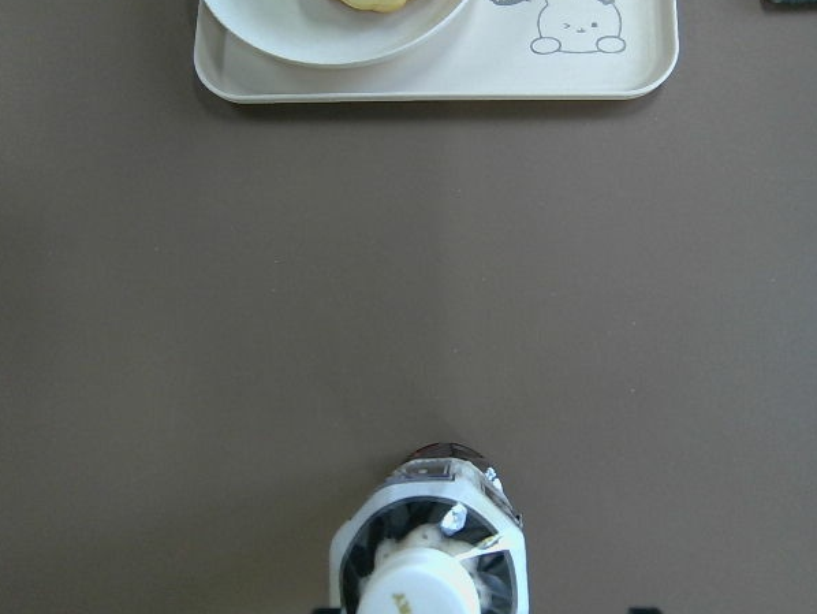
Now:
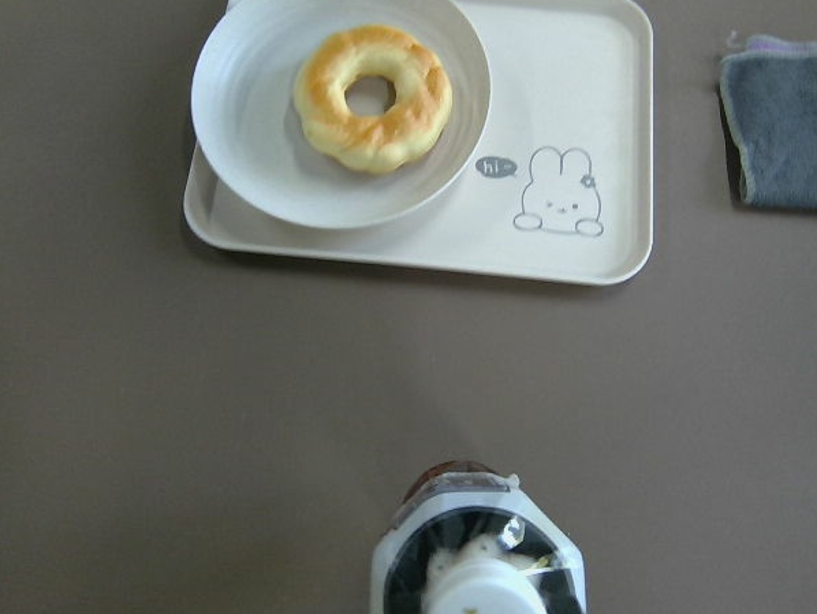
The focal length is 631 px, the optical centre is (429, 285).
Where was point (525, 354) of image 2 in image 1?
[553, 177]
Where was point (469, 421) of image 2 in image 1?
[501, 247]
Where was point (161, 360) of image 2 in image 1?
[190, 217]
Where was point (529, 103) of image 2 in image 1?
out of view
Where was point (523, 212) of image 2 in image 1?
[541, 36]
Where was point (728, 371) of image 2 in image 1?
[767, 174]
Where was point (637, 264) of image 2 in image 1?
[664, 72]
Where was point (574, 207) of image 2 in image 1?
[593, 25]
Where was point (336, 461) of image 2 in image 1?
[372, 297]
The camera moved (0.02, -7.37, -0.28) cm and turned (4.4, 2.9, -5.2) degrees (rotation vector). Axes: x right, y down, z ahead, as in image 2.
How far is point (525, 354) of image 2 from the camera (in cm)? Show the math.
Match in image 1: (553, 177)
Lens distortion: small
Corrected for the turn = (553, 177) rotated by (-4.4, -2.9, 5.2) degrees = (526, 237)
Parallax in y = 237 - 354 = -117 px
Pixels from centre = 237 - 285 = -48 px
Depth = (focal length * move down - pixels from centre * move ahead) / parallax = (631 * (-7.37) - (-48) * (-0.28)) / (-117) = (-4650.47 - 13.44) / (-117) = -4663.91 / (-117) = 39.9 cm
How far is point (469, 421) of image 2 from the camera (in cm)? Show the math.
Match in image 1: (501, 247)
Lens distortion: small
Corrected for the turn = (501, 247) rotated by (-4.4, -2.9, 5.2) degrees = (470, 301)
Parallax in y = 301 - 421 = -120 px
Pixels from centre = 301 - 285 = 16 px
Depth = (focal length * move down - pixels from centre * move ahead) / parallax = (631 * (-7.37) - 16 * (-0.28)) / (-120) = (-4650.47 - (-4.48)) / (-120) = -4645.99 / (-120) = 38.7 cm
